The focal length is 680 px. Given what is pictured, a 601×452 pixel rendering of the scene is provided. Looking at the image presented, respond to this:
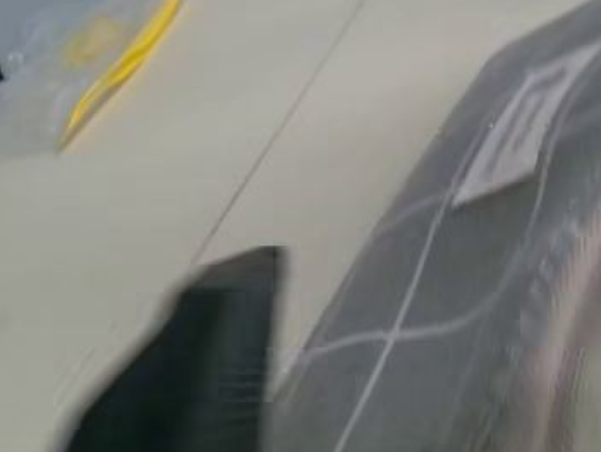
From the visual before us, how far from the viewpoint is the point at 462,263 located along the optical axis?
14.9 cm

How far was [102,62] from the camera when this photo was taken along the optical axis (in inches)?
21.62

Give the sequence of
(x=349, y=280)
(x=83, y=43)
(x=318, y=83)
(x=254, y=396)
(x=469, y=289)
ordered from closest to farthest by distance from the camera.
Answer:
1. (x=254, y=396)
2. (x=469, y=289)
3. (x=349, y=280)
4. (x=318, y=83)
5. (x=83, y=43)

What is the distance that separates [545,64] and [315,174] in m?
0.119

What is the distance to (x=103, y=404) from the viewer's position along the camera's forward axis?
0.244 ft

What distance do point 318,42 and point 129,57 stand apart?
0.193m

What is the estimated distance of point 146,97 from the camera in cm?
47.6

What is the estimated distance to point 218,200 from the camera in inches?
12.56

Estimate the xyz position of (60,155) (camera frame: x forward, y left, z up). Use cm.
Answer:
(46.9, 15.5, 4.6)

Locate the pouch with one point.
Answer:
(521, 227)

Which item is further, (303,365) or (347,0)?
(347,0)

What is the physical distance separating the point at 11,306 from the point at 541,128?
0.265 meters

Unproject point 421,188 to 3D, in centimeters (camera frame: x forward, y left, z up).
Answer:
(19.3, -3.4, 1.1)

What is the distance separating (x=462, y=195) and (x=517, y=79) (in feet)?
0.185

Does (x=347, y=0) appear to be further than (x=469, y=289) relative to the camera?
Yes

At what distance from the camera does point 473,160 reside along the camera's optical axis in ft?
0.603

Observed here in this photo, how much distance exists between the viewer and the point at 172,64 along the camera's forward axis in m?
0.502

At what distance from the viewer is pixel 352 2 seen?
17.00 inches
